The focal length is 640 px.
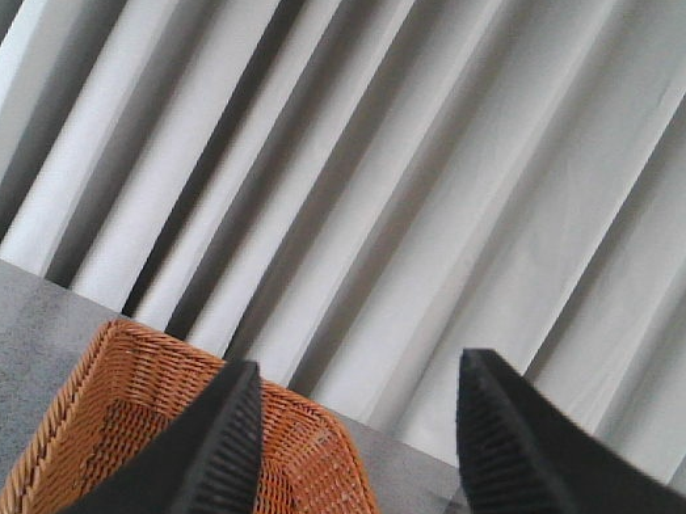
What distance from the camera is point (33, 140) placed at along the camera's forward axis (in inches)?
27.54

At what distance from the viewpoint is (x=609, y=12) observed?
742 millimetres

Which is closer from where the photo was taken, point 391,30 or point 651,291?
point 391,30

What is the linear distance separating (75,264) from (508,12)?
1.897 feet

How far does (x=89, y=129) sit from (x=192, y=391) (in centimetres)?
30.9

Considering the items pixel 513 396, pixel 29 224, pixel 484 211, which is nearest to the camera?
pixel 513 396

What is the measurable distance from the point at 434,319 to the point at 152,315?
33.8 centimetres

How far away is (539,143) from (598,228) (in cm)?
12.9

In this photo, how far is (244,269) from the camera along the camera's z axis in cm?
75.8

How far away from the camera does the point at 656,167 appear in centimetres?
79.8

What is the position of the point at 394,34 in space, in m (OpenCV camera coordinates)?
(0.058, -0.253, 0.725)

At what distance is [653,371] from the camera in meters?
0.852

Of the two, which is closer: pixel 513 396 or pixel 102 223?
pixel 513 396

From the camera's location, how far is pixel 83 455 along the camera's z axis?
0.421m

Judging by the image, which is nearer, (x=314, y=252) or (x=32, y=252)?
(x=32, y=252)

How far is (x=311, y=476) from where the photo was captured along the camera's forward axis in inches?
21.10

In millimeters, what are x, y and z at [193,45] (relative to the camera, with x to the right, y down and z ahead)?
(-164, -233, 711)

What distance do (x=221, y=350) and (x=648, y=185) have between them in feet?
1.867

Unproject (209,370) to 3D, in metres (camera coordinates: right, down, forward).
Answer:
(-0.115, 0.098, 0.566)

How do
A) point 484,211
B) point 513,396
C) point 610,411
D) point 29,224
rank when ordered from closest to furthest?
point 513,396 < point 29,224 < point 484,211 < point 610,411

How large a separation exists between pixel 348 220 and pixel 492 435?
0.671 meters

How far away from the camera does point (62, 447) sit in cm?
35.9

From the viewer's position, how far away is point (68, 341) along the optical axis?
0.602m
